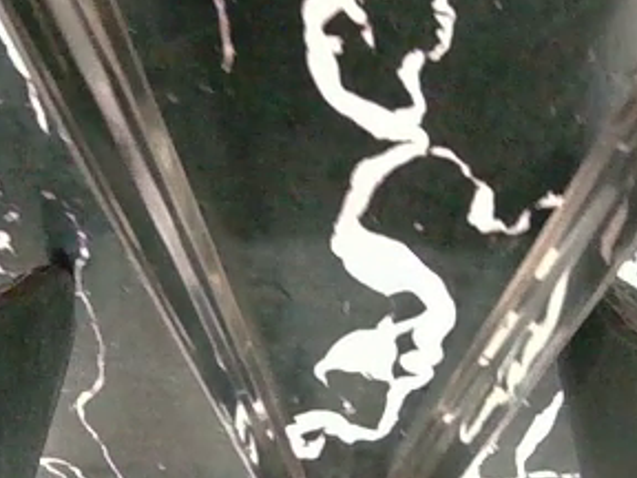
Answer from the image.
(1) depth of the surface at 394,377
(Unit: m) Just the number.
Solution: 0.176
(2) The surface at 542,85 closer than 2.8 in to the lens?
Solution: No.
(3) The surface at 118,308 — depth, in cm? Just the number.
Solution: 16.0
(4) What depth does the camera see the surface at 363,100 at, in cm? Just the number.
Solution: 12.3
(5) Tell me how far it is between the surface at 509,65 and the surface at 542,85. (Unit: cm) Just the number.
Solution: 0.6
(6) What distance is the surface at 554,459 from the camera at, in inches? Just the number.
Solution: 7.9
